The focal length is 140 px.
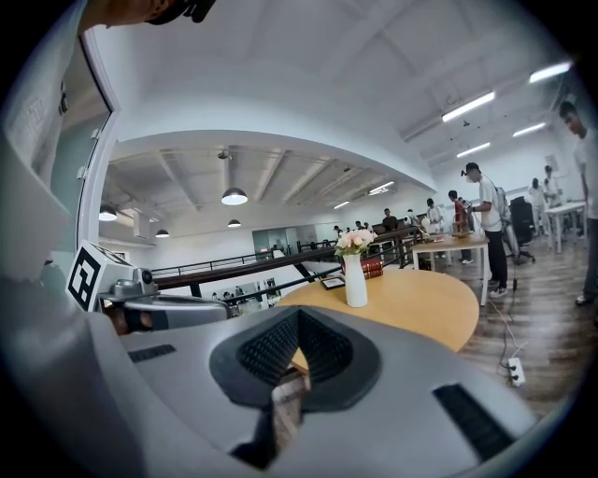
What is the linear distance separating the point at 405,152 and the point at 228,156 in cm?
386.4

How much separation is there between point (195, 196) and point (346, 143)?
16.378ft

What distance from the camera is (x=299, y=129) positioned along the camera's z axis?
4.086 feet

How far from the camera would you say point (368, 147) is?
177.9cm

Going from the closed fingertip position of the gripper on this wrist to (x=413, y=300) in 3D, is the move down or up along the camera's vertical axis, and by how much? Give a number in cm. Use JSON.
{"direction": "down", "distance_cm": 19.1}

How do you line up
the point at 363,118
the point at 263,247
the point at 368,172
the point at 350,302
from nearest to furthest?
the point at 350,302, the point at 363,118, the point at 368,172, the point at 263,247

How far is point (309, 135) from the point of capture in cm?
128.7

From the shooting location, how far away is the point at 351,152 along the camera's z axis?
1544 millimetres

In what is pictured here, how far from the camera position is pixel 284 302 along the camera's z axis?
0.71m

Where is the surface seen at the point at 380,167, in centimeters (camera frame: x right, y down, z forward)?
(133.9, -117.0, 197.1)

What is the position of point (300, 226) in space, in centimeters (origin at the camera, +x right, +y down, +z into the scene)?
(6.3, -56.1, 629.1)

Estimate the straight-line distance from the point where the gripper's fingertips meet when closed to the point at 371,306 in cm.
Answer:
52.9

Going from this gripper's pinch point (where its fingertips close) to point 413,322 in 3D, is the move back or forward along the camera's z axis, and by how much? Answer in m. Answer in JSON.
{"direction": "forward", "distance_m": 0.210}

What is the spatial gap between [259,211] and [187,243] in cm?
334.9

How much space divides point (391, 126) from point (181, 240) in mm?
7805

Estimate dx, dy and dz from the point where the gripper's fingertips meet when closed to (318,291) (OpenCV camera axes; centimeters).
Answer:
(12.0, 25.9, 68.6)

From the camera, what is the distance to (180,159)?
2343 mm

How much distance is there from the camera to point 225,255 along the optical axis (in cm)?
555.8

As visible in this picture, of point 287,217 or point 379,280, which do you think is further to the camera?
point 287,217

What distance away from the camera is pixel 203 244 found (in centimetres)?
519.0

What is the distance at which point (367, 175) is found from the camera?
461.2 centimetres

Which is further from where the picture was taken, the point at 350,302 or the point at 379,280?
the point at 379,280

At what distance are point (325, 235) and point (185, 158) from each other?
563.1cm

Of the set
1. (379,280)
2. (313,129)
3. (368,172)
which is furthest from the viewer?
(368,172)

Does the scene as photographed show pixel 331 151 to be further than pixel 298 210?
No

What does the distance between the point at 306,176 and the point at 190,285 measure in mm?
4629

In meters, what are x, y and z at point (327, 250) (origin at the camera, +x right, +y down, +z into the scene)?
(0.246, 0.103, 1.197)
